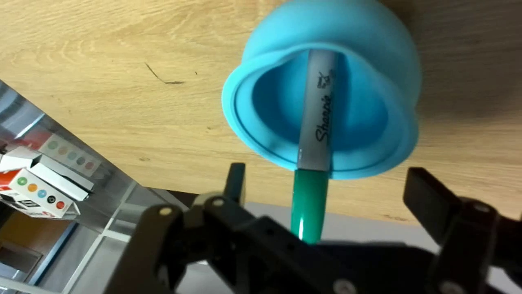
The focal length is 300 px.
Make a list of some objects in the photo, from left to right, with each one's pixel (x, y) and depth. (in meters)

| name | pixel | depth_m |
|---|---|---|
| white cardboard box | [21, 189] | 0.750 |
| white cardboard box | [75, 186] | 0.842 |
| green sharpie marker | [312, 174] | 0.169 |
| blue silicone bowl | [374, 127] | 0.160 |

